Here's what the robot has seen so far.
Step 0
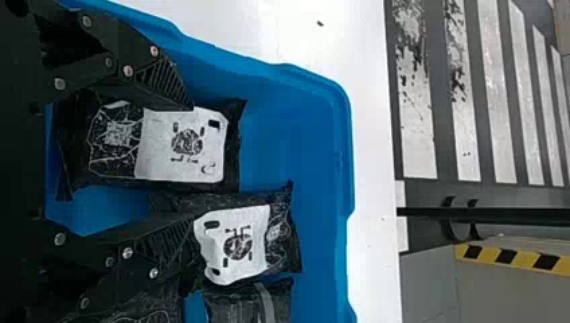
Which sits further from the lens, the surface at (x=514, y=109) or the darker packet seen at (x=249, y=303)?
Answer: the surface at (x=514, y=109)
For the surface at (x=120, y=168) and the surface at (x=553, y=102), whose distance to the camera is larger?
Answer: the surface at (x=553, y=102)
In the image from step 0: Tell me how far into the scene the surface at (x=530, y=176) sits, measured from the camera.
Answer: 3206 mm
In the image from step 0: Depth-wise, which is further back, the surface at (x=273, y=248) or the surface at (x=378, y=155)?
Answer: the surface at (x=378, y=155)
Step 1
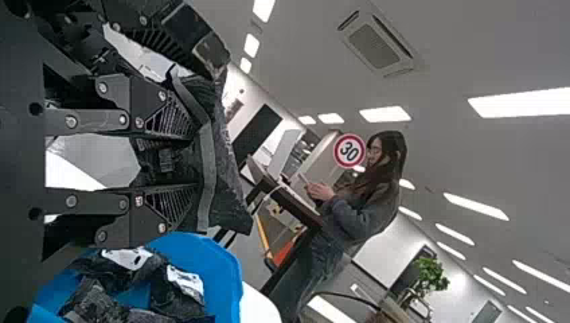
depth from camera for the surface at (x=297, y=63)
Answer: 4795 mm
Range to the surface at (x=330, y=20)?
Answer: 3301 mm
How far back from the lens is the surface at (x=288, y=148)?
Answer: 1427 mm
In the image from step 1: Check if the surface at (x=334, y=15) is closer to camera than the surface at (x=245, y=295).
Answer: no
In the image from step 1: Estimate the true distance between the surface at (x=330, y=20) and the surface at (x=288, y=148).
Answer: 2462 mm
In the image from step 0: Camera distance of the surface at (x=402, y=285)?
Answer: 1627 mm
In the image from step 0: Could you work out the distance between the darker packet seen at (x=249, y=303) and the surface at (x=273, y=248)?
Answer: 48 mm
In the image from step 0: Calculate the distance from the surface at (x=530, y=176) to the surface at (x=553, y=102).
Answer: 1815 mm
